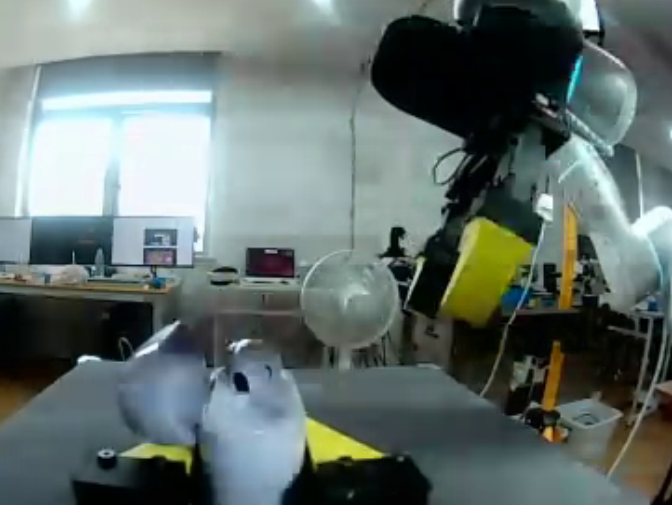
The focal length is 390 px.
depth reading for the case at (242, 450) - 0.3 feet
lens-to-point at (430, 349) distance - 5.6 feet
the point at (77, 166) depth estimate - 8.4 feet
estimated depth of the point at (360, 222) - 9.8 feet
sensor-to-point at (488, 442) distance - 1.4 feet
